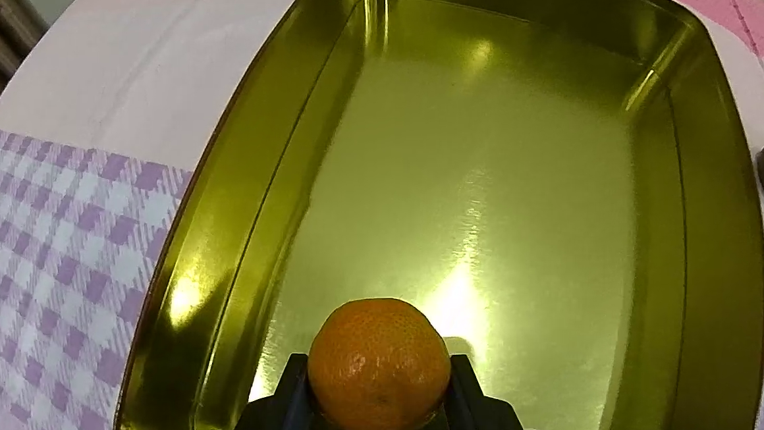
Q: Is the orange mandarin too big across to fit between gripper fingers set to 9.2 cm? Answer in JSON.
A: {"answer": false}
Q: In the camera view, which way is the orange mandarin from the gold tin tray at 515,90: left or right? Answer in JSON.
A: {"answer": "left"}
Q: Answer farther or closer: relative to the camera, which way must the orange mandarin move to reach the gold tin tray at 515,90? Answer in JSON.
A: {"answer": "farther"}
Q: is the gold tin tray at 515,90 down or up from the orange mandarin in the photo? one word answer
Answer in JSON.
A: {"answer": "up"}
